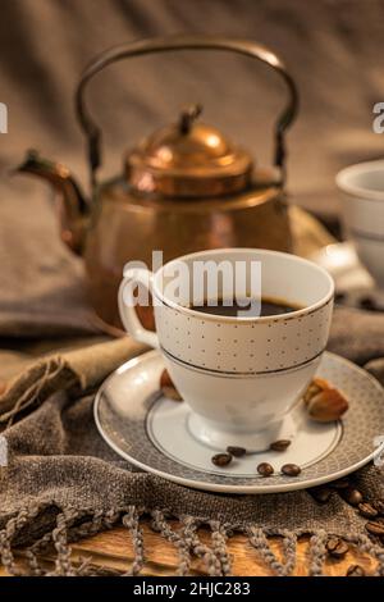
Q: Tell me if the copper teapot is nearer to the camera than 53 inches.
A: Yes
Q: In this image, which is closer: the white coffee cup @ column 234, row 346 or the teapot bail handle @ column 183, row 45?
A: The nearer one is the white coffee cup.
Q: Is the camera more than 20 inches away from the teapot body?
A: Yes
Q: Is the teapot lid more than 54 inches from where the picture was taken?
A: No
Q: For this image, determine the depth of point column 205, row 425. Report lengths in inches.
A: Around 30.6 inches.
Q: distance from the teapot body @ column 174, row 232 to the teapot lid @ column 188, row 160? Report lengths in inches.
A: ~1.9 inches
